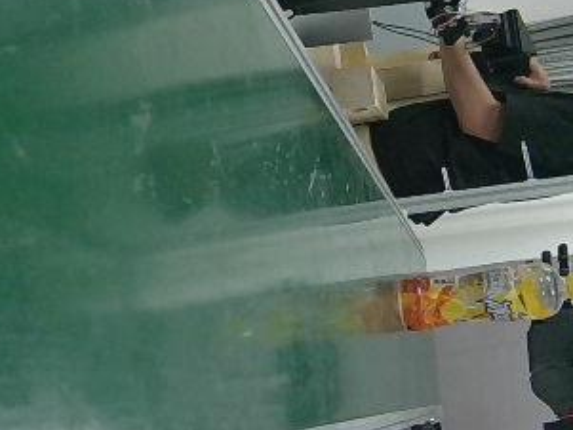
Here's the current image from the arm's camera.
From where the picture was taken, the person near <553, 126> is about 188.4 centimetres away.
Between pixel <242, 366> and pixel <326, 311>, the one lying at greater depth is pixel <326, 311>.
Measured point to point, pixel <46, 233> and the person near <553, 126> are 179.1 centimetres apart.
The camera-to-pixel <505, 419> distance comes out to 167.2 centimetres.
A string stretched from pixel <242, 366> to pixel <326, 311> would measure 22.5 centimetres.
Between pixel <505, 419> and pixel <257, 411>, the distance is 138.3 centimetres.
